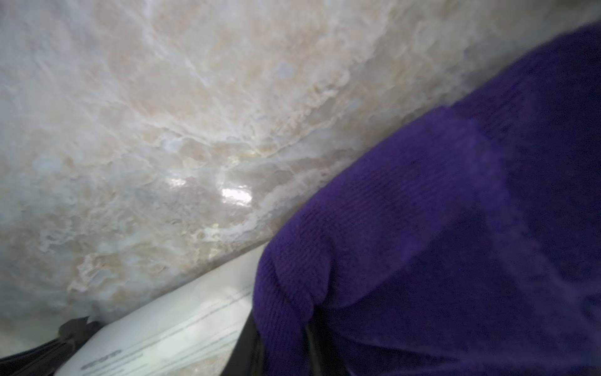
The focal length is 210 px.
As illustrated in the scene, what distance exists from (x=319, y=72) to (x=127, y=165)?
0.281ft

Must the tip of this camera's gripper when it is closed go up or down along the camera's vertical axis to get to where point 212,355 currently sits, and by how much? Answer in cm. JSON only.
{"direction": "down", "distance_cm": 2.6}

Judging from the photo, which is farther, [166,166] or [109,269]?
[109,269]

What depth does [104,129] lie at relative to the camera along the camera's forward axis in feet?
0.277

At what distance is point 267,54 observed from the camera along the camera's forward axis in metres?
0.070

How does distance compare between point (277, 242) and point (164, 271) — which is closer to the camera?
point (277, 242)

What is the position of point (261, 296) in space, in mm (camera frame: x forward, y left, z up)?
(74, 10, -35)

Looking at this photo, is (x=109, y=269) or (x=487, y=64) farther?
(x=109, y=269)

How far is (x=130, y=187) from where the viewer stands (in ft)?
0.308

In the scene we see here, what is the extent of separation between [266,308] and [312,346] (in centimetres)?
1.9

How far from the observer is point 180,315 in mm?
107

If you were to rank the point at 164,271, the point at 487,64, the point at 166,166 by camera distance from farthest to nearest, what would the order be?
the point at 164,271 → the point at 166,166 → the point at 487,64

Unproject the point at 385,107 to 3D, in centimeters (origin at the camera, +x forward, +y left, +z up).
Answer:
(7.3, -3.3, 2.6)

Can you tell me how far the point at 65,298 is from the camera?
126 mm

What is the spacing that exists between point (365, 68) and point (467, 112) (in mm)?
37

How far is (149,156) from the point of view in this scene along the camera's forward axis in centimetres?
8.7

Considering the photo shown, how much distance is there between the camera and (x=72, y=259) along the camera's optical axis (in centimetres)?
11.4

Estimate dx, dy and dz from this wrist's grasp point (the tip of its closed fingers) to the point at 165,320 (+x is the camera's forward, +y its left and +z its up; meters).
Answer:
(0.014, 0.065, -0.013)

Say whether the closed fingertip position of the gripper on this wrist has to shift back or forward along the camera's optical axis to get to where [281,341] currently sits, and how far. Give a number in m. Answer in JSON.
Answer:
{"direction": "back", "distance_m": 0.026}

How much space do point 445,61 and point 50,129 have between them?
14.9 centimetres

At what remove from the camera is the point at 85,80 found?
7.8 centimetres

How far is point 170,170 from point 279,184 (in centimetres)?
4.6

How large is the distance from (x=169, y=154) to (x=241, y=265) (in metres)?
0.057

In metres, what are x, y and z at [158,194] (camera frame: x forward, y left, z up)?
(0.094, 0.059, -0.003)

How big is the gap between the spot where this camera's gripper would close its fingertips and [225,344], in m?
0.039

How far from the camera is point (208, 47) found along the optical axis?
7.1cm

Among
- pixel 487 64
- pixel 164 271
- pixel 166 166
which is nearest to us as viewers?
pixel 487 64
